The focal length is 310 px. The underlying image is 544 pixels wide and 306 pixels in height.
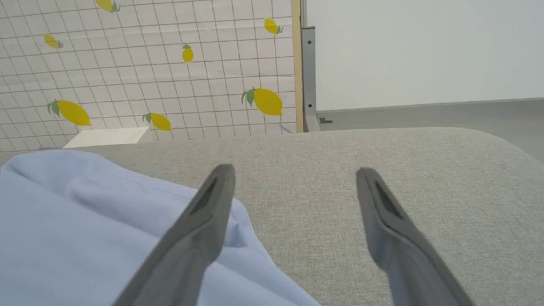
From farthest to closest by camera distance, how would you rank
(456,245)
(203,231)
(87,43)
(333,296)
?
1. (87,43)
2. (456,245)
3. (333,296)
4. (203,231)

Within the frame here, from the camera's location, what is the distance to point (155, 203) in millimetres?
302

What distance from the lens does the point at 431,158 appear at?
0.347 m

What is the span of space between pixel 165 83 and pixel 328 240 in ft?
2.500

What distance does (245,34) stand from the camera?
2.595 ft

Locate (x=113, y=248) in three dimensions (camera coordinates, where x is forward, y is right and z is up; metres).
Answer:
(0.260, -0.132, -0.079)

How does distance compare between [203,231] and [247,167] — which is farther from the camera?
[247,167]

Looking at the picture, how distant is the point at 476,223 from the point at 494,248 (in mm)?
27

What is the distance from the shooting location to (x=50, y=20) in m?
0.787

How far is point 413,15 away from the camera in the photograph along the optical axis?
36.11 inches

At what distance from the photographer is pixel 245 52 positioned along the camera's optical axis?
0.817 m

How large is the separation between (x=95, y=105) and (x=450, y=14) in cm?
111.3

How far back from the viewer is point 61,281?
23.7 cm

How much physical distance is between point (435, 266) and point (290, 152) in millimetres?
311

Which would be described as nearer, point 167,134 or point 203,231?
point 203,231

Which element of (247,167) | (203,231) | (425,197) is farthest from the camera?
(247,167)

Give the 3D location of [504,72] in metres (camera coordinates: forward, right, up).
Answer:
(1.000, 0.796, 0.275)

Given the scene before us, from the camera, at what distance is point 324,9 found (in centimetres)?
91.9

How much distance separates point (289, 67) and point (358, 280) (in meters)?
0.696

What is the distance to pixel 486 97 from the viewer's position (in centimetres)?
105.1

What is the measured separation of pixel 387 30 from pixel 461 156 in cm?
72.6

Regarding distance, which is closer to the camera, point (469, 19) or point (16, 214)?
point (16, 214)

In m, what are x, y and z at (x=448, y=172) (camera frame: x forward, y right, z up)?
(0.323, 0.190, -0.021)
